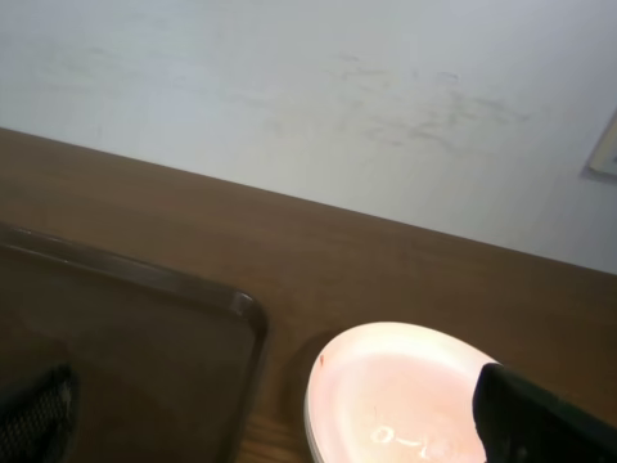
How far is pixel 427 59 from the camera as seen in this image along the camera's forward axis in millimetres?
537

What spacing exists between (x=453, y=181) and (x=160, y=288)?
0.430m

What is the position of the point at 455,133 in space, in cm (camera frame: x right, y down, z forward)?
(19.6, -13.2, 57.6)

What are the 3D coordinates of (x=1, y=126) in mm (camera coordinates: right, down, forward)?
(-485, -166, 616)

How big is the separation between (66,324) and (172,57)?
15.56 inches

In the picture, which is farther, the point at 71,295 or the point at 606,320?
the point at 606,320

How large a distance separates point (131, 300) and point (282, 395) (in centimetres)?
15.5

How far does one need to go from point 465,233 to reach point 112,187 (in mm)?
509

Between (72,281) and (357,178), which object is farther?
(357,178)

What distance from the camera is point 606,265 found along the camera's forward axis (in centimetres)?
64.9

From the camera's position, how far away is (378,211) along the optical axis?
637 millimetres

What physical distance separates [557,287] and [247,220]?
1.365ft

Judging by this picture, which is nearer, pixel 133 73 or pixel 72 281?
pixel 72 281

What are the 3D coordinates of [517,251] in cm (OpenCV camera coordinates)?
(31.0, 3.0, 64.8)

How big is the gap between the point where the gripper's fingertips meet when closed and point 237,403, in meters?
0.218

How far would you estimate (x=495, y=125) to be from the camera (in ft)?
1.862

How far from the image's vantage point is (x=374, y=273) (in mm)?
493

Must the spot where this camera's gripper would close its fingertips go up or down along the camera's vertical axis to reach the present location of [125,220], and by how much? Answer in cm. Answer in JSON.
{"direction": "up", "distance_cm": 4.7}

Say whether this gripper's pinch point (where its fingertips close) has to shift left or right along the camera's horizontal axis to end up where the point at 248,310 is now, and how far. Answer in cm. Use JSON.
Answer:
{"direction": "left", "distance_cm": 4.6}

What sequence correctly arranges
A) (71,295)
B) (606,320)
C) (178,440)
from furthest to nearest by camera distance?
(606,320), (71,295), (178,440)

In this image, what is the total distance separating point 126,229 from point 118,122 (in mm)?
234

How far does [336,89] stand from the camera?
561 mm

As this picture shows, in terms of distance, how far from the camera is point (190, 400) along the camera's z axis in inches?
11.12

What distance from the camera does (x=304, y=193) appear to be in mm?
632

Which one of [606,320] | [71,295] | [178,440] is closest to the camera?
[178,440]

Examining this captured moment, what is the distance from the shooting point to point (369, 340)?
343 millimetres

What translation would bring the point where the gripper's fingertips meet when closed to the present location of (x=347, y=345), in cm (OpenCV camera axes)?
(3.8, 5.4, 23.5)
